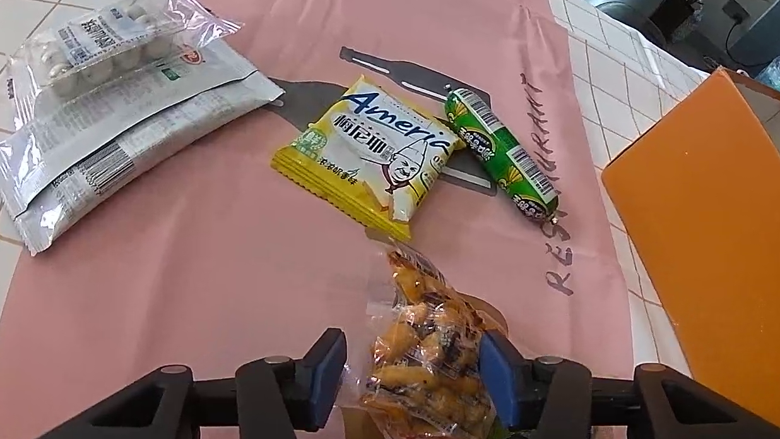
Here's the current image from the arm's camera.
Does the yellow snack packet at [372, 156] surpass 4.1 centimeters in width? Write 1 for yes and 0 for no.
1
which one is more distant the yellow snack packet at [372, 156] or the pink runner at [211, 264]
The yellow snack packet, I'd say.
Measure the straight-line distance from the pink runner at [211, 264] to the yellow snack packet at [372, 156]. (in centimetres)
roughly 8.6 centimeters
